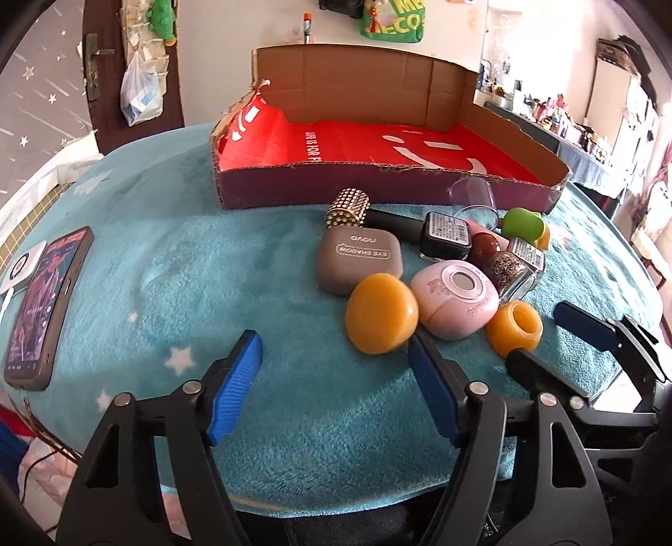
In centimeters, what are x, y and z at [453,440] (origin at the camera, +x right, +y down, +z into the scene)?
(3.7, 5.3, 6.1)

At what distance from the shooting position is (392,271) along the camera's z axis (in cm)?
13.8

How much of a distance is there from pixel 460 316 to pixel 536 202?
21.8cm

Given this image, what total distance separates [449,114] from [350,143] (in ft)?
0.773

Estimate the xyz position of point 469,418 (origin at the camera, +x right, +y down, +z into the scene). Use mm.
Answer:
(41, 46, 62)

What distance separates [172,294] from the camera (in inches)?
5.39

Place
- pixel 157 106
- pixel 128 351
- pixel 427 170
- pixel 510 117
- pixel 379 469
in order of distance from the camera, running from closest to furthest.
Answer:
1. pixel 379 469
2. pixel 128 351
3. pixel 427 170
4. pixel 157 106
5. pixel 510 117

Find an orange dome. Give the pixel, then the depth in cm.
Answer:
(381, 313), 11.3 cm

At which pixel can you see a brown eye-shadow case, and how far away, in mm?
[359, 261], 141 mm

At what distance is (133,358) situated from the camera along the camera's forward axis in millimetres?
104

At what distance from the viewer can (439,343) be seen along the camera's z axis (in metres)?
0.125

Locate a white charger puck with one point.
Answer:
(23, 269)

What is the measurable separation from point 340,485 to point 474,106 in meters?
0.498

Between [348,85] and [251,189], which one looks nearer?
[251,189]

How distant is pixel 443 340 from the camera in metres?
0.126

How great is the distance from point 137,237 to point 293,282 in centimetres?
14.8

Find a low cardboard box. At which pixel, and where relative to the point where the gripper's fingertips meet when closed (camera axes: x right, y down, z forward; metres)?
(378,191), offset (0.036, -0.096, 0.067)

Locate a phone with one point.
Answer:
[42, 303]

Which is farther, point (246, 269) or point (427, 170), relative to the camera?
point (427, 170)

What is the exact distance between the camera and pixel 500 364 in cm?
11.5

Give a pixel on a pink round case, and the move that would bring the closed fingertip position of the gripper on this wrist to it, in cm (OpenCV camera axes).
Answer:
[456, 298], offset (6.1, -2.0, -1.3)

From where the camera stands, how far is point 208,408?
0.214ft

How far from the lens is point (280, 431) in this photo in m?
0.092
